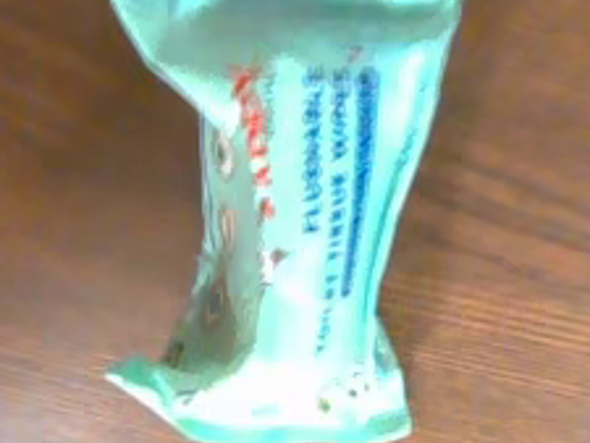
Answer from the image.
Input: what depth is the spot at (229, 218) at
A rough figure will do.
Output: Maybe 175 mm.
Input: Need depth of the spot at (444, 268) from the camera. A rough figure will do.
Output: 222 mm.
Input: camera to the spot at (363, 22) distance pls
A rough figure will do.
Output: Around 178 mm.
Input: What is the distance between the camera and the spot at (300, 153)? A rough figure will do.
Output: Approximately 167 mm.
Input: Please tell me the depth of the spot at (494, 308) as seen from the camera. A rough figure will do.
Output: 222 mm.
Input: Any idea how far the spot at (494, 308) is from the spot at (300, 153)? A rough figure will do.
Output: Straight line: 84 mm.
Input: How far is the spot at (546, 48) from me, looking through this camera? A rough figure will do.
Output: Estimated at 204 mm.
